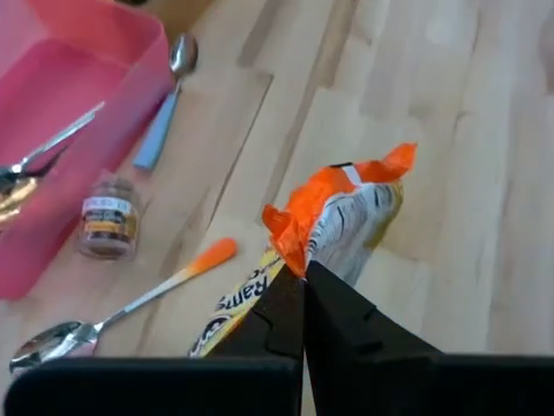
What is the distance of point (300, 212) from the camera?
0.11 m

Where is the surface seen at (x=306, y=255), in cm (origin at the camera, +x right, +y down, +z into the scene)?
(0.8, 1.3, 10.6)

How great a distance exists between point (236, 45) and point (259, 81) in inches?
2.12

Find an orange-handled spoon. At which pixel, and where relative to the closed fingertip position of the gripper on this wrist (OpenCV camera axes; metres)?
(211, 257), offset (-0.057, 0.018, 0.178)

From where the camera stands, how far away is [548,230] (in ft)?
1.00

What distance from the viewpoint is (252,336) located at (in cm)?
6.3

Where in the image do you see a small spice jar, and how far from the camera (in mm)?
[107, 216], 261 mm

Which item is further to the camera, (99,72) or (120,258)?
(99,72)

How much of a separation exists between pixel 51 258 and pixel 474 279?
1.078 feet

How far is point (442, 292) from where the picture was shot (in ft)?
0.93

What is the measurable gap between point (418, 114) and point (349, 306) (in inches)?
12.50

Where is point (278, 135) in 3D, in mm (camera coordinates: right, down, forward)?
(1, -65, 340)

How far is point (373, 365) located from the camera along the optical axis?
0.173 ft

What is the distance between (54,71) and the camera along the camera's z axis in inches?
14.48

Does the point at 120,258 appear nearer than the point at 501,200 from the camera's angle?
Yes

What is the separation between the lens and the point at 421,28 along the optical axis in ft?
1.31

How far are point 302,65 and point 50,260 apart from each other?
289 mm

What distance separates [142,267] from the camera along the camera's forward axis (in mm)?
287

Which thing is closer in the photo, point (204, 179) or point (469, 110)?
point (204, 179)
